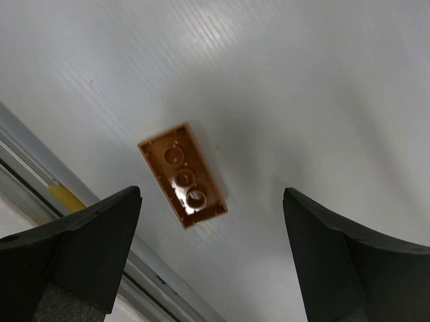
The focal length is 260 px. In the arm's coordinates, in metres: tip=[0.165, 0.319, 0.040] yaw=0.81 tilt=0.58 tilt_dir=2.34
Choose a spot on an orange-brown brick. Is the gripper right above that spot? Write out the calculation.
Orange-brown brick: at (182, 176)
Where the gripper would land: (211, 180)
Gap right in the image ≈ -0.018 m
Gap up in the image ≈ 0.003 m
Image right, in the arm's axes = (cos(yaw), sin(yaw)) = (cos(0.81), sin(0.81)) = (0.689, 0.724)
Image up, in the arm's axes = (-sin(yaw), cos(yaw)) = (-0.724, 0.689)
Move = gap right × image right + gap up × image up = -0.018 × (0.689, 0.724) + 0.003 × (-0.724, 0.689) = (-0.015, -0.011) m
Goal = tip + move = (0.165, 0.319) + (-0.015, -0.011) = (0.150, 0.308) m
Distance to move = √((-0.015)² + (-0.011)²) = 0.019 m
Lined up (within 0.02 m)? 0.019 < 0.02, so yes
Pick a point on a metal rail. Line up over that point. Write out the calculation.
Metal rail: at (61, 202)
Where the gripper would land: (211, 180)
Gap right in the image ≈ -0.104 m
Gap up in the image ≈ -0.019 m
Image right, in the arm's axes = (cos(yaw), sin(yaw)) = (cos(0.81), sin(0.81)) = (0.689, 0.724)
Image up, in the arm's axes = (-sin(yaw), cos(yaw)) = (-0.724, 0.689)
Move = gap right × image right + gap up × image up = -0.104 × (0.689, 0.724) + (-0.019) × (-0.724, 0.689) = (-0.058, -0.088) m
Goal = tip + move = (0.165, 0.319) + (-0.058, -0.088) = (0.107, 0.231) m
Distance to move = √((-0.058)² + (-0.088)²) = 0.105 m
Lined up already (within 0.02 m)? 0.105 ≥ 0.02, so no
